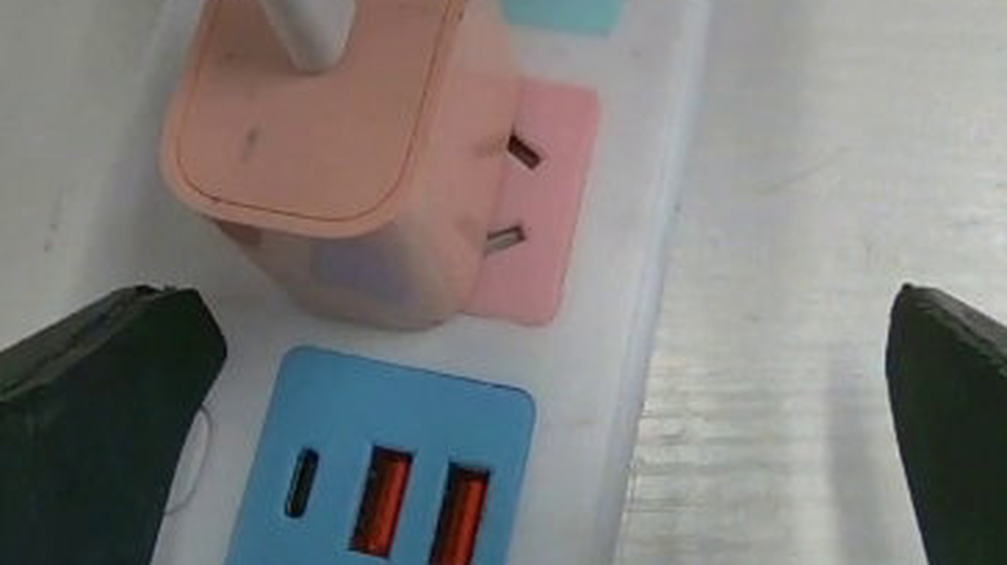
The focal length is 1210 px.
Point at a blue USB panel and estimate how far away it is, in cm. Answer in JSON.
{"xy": [377, 505], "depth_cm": 15.9}
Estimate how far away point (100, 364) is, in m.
0.12
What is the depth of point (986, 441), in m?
0.12
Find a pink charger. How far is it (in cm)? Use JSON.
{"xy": [330, 76], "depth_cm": 13.5}
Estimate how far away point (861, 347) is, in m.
0.19
